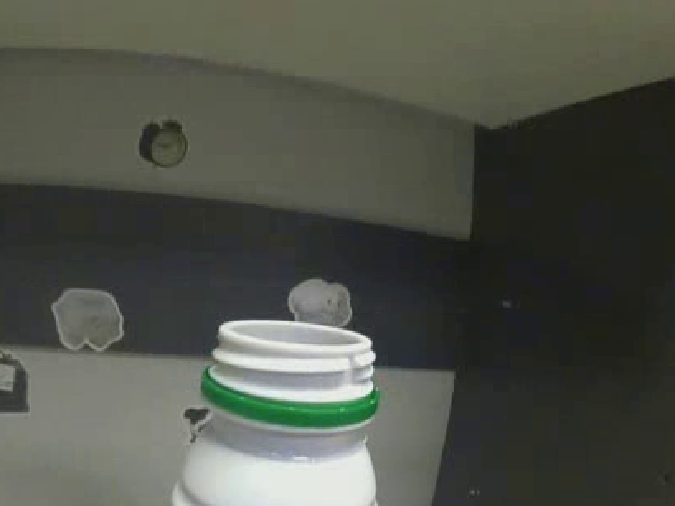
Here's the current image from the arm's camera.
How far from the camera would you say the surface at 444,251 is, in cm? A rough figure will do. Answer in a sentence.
The surface at 444,251 sits 42 cm from the camera.
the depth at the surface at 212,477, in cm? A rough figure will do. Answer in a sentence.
The depth of the surface at 212,477 is 9 cm.
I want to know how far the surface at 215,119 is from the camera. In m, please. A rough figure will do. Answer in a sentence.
The surface at 215,119 appears at a camera distance of 0.35 m.
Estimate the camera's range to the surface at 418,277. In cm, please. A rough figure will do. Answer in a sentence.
The surface at 418,277 lies at roughly 41 cm from the camera.
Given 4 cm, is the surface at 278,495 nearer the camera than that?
no
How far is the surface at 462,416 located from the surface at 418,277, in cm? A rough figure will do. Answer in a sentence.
A straight line from the surface at 462,416 to the surface at 418,277 would be 13 cm long.
